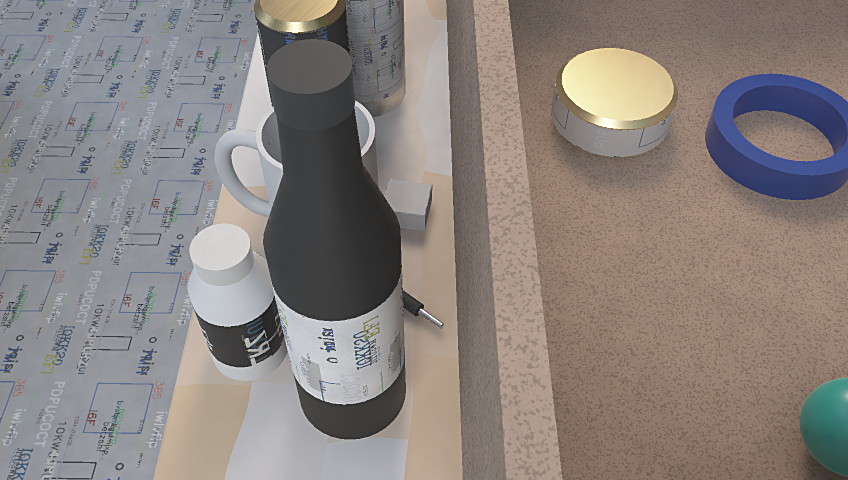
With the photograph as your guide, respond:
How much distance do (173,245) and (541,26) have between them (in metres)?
1.220

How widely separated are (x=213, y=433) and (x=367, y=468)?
8.7 cm

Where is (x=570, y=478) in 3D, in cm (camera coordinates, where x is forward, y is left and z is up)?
(43.7, -7.6, -12.4)

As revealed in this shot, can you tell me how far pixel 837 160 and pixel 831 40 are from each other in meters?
0.168

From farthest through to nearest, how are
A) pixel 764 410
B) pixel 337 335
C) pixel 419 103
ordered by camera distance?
pixel 419 103 > pixel 764 410 > pixel 337 335

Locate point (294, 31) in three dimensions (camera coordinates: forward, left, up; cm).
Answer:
(47.0, 7.3, 11.7)

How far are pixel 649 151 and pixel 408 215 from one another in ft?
0.599

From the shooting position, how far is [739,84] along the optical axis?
1.964ft

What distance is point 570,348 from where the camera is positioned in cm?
48.7

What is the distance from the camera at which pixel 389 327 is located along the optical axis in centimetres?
39.1

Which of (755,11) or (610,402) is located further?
(755,11)

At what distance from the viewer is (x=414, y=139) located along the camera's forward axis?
0.602 metres

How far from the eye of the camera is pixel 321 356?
0.389 meters

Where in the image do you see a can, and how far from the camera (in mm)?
(613, 102), 570 mm

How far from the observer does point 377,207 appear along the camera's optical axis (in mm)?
345

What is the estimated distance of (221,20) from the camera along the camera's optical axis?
7.224 feet

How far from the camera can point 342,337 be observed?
375mm
